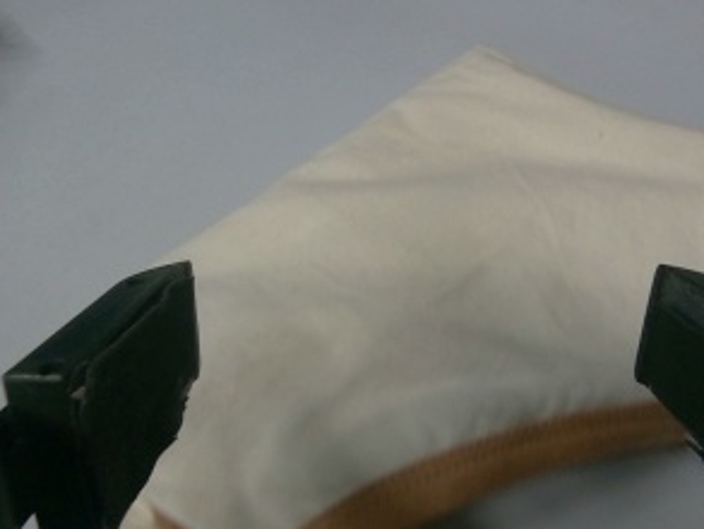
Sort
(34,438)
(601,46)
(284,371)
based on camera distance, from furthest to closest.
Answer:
(601,46)
(284,371)
(34,438)

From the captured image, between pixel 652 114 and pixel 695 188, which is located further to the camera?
pixel 652 114

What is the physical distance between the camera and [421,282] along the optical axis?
0.597ft

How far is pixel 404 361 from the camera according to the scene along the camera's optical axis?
164mm

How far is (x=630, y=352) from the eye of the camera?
0.158 metres

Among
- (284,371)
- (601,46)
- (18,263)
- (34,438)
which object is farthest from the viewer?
(601,46)

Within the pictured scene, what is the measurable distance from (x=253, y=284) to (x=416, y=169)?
0.082m

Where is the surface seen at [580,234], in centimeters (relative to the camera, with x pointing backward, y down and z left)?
(-18.4, -1.1, -8.2)

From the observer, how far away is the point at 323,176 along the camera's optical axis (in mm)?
220

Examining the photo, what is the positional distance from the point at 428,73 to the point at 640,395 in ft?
0.565

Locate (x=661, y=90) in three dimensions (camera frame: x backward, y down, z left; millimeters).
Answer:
(-223, -76, -135)

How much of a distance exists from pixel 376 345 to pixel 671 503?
0.091 metres

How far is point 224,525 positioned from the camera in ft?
0.458

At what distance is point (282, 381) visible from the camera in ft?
0.542

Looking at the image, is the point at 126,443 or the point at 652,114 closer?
the point at 126,443

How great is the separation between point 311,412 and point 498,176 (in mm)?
117

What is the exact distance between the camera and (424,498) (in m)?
0.130

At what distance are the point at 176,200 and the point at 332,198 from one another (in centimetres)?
6.8

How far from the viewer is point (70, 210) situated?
229 millimetres

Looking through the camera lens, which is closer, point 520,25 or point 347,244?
point 347,244

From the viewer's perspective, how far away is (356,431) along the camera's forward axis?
15.1cm

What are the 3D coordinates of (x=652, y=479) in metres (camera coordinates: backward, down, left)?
(-0.137, 0.057, -0.080)

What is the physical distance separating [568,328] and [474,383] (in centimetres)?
3.6
